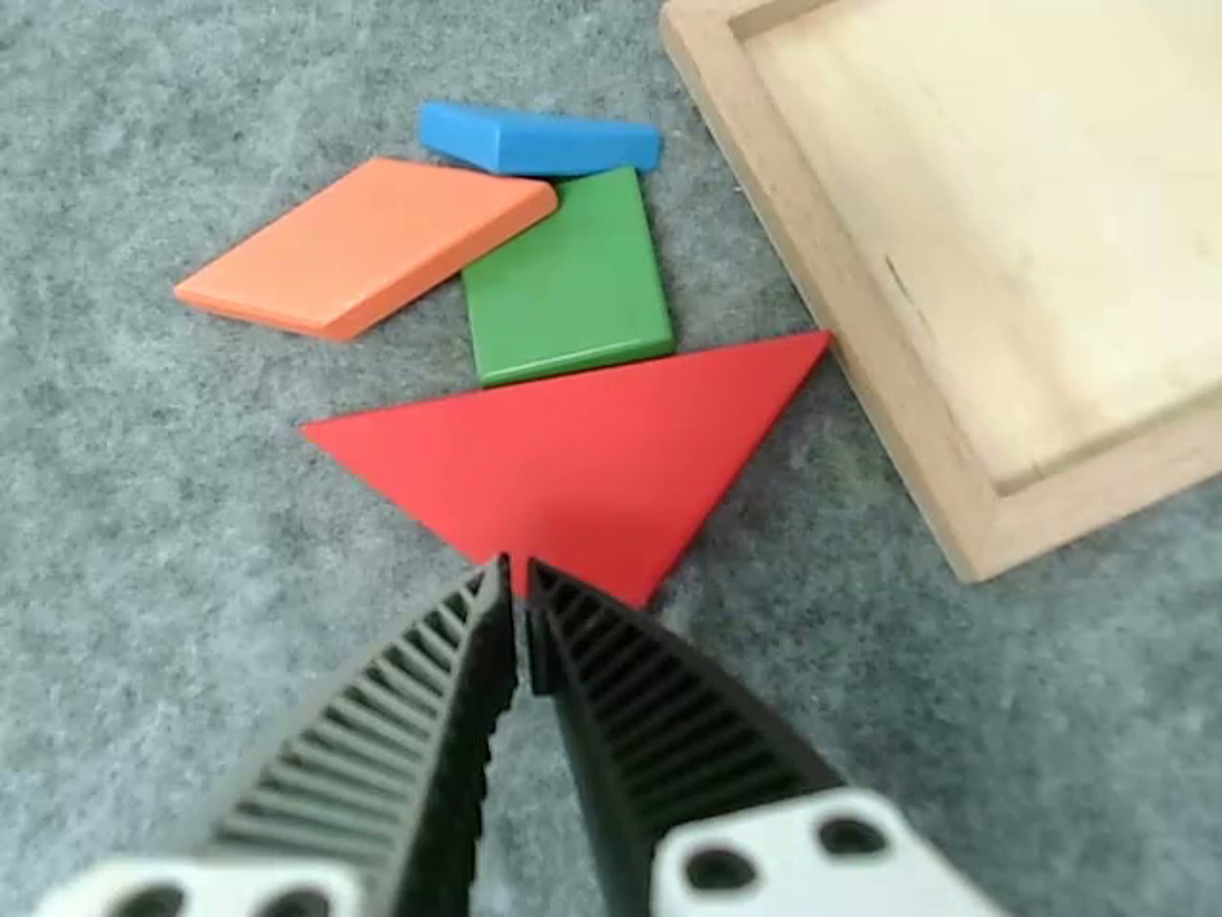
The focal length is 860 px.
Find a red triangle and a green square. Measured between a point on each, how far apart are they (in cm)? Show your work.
Red triangle: at (587, 472), depth ≈ 15.0 cm
Green square: at (566, 300), depth ≈ 16.0 cm
Difference in the image plane ≈ 3.2 cm
Depth difference = 16.0 − 15.0 = 1.0 cm
Distance = √(difference in the image plane² + depth difference²) = √(3.2² + 1.0²) = 3.4 cm
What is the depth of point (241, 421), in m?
0.169
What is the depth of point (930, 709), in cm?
14.4
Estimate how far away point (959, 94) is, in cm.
16.8
